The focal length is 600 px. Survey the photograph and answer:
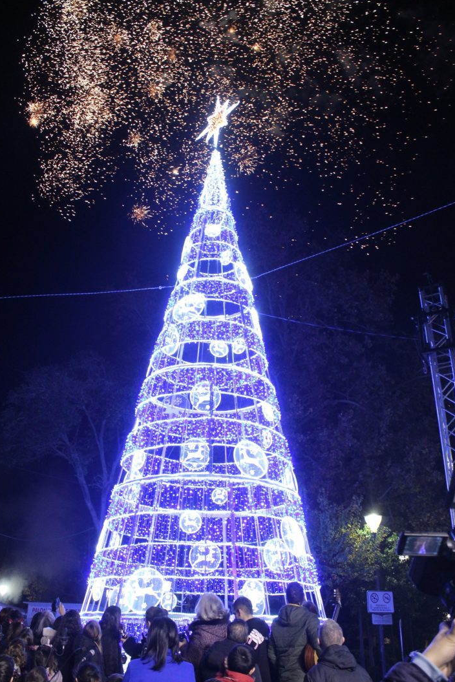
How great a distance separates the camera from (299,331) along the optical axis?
65.6 ft

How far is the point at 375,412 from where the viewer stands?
18892mm

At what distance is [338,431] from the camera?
18.0 m

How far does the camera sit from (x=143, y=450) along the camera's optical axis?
394 inches

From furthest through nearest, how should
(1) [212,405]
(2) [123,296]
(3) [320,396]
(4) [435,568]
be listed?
(2) [123,296] > (3) [320,396] > (1) [212,405] > (4) [435,568]

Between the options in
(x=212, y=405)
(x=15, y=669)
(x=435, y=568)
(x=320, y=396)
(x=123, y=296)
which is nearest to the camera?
(x=435, y=568)

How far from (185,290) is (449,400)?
20.9 feet

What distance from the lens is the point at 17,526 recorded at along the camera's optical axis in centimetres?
2653

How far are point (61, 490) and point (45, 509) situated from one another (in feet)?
3.50

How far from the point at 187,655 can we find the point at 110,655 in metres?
1.39

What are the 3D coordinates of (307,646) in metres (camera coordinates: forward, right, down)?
(5.21, 0.70, 2.68)

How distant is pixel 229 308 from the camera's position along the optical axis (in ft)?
61.0

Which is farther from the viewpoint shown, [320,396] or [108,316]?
[108,316]

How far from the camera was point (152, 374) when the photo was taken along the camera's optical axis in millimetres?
10488

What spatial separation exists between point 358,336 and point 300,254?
3.64 m

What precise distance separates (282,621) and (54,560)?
2285cm

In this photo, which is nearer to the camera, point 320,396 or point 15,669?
point 15,669

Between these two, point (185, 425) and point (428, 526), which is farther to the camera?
point (428, 526)

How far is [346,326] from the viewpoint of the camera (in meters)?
21.0

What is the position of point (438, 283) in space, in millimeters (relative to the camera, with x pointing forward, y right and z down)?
(13761, 4847, -1328)

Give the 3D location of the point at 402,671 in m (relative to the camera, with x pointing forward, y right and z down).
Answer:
(1.38, 0.41, 0.77)

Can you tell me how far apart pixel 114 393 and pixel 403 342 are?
410 inches

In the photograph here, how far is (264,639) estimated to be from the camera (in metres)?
5.39
